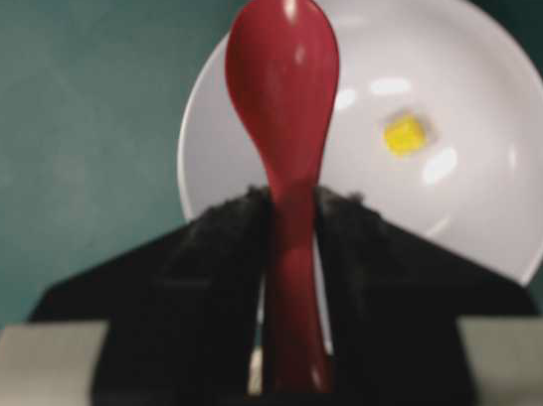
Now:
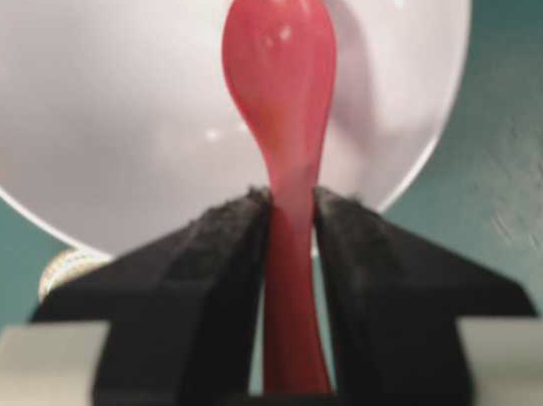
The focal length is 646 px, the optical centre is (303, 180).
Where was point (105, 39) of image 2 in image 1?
hidden
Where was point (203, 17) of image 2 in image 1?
[367, 175]
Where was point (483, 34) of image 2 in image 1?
out of view
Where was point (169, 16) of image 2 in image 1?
[343, 175]
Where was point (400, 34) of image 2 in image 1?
[511, 181]
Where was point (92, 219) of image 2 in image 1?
hidden
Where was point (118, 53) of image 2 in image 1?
hidden
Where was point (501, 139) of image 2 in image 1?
out of view
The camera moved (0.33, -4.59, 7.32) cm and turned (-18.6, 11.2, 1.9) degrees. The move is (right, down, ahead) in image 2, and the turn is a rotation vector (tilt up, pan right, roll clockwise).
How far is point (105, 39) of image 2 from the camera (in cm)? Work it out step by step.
Match in image 1: hidden, so can't triangulate
Depth ≈ 22.0 cm
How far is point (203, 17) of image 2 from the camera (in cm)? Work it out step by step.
Match in image 1: (367, 175)
Lens distortion: small
With the camera's turn undone = (367, 175) rotated by (18.6, -11.2, -1.9) degrees = (235, -44)
Shift in y = -44 - 17 = -61 px
Pixels from centre = -44 - 180 = -224 px
Depth = (focal length · move down - pixels from centre · move ahead) / shift = (646 · (-4.59) - (-224) · 7.32) / (-61) = (-2965.14 - (-1639.68)) / (-61) = -1325.46 / (-61) = 21.7 cm
